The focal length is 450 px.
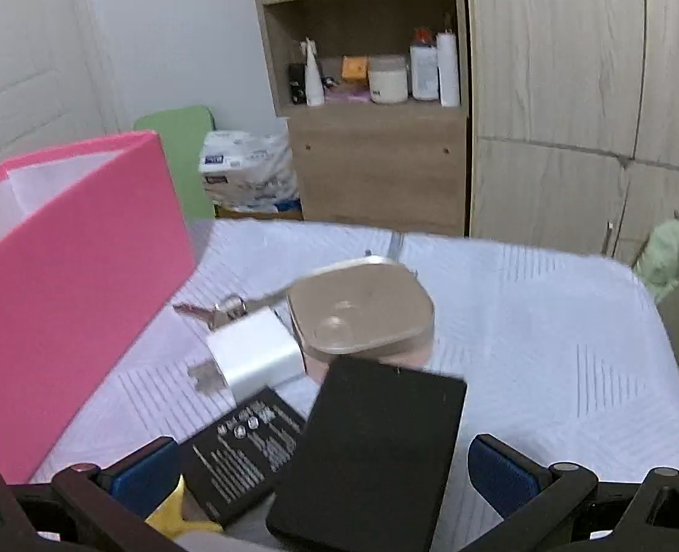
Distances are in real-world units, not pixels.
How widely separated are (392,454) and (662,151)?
101.0 cm

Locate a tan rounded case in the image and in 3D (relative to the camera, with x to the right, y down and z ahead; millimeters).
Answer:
(361, 311), at (11, 17, 225)

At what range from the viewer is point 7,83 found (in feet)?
3.584

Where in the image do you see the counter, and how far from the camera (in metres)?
(546, 330), 0.238 metres

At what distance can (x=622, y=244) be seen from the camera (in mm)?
956

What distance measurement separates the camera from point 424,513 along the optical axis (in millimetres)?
136

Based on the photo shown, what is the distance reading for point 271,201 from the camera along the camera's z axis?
1.405 meters

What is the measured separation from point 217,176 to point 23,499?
4.420 ft

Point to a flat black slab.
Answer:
(374, 459)

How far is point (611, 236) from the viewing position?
95.6cm

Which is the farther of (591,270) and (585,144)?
(585,144)

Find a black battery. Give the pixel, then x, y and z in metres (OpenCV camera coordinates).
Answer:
[245, 453], at (-0.040, 0.075, 0.183)

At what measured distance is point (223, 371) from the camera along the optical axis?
0.206 metres

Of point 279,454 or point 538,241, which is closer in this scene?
point 279,454

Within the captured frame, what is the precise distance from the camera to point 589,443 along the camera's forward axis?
0.177 metres

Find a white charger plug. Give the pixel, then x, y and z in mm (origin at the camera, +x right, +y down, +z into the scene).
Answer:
[251, 360], at (-41, 39, 210)

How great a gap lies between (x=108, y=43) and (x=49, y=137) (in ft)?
1.429

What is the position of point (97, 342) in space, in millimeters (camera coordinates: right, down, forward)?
(-135, 34, 231)

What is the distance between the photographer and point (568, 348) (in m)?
0.226

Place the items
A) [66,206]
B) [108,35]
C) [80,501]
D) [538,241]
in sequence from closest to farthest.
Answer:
[80,501], [66,206], [538,241], [108,35]

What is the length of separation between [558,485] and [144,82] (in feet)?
5.822

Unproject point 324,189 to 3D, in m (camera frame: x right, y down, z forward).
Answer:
(-0.038, -0.225, 1.183)
